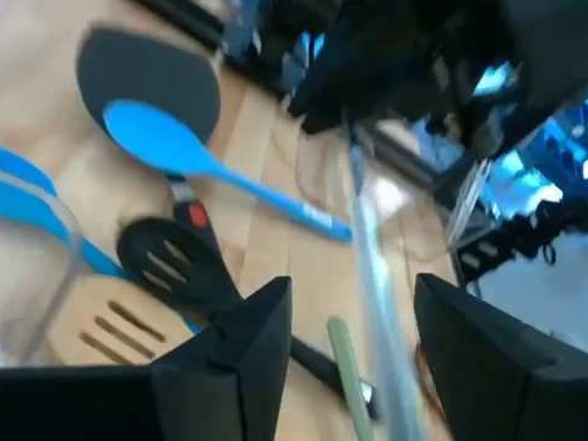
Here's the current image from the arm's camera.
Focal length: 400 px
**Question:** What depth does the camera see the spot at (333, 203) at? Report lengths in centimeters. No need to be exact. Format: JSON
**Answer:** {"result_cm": 49}

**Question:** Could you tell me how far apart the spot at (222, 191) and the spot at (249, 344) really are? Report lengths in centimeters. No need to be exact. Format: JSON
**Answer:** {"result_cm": 33}

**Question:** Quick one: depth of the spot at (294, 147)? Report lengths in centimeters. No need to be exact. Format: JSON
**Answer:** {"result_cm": 51}

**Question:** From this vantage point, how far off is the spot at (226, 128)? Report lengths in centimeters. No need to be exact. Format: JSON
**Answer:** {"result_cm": 46}

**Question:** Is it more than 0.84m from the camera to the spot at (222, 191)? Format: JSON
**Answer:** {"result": false}

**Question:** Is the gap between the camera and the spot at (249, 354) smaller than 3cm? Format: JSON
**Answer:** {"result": false}

